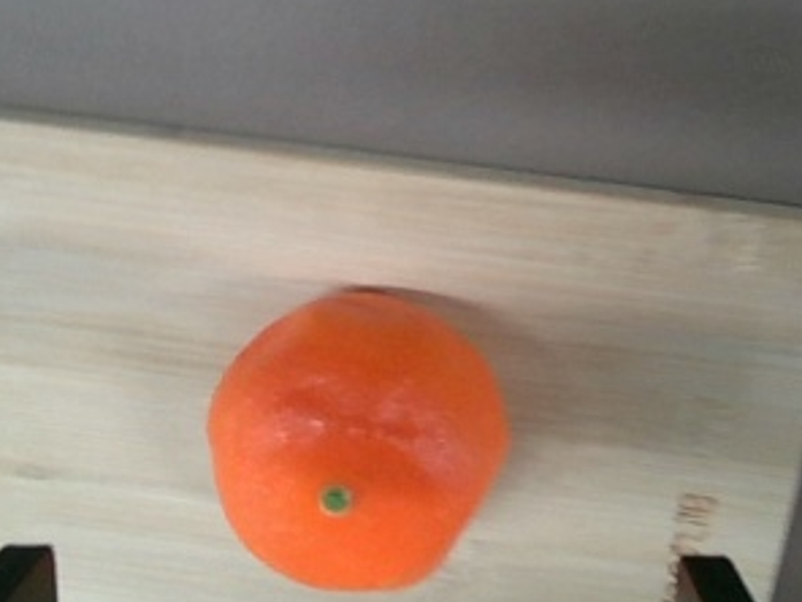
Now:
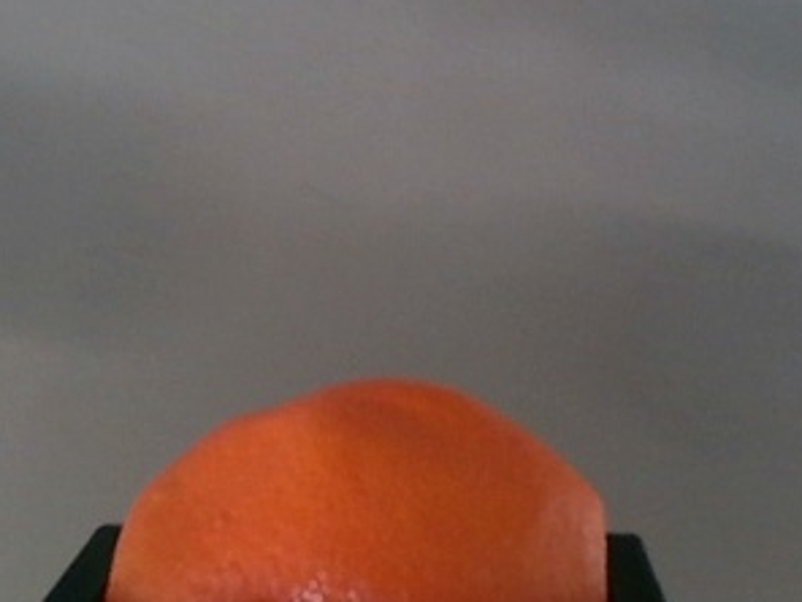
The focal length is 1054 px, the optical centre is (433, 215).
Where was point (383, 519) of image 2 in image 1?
moved
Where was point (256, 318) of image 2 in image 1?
out of view
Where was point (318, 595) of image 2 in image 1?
moved
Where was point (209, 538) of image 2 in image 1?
moved
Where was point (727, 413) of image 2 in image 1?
out of view
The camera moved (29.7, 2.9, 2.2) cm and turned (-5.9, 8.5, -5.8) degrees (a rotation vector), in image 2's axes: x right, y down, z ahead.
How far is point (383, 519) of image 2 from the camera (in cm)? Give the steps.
In image 1: it moved, so can't triangulate
Depth by eye ≈ 12.7 cm
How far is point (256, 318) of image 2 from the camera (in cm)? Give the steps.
In image 1: out of view, so can't triangulate
Depth by eye ≈ 31.8 cm
